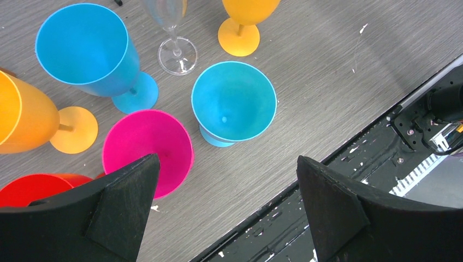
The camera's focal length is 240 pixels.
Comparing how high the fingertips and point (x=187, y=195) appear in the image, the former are higher.
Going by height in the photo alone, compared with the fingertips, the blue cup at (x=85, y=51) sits higher.
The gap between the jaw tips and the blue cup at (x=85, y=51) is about 9.6 in.
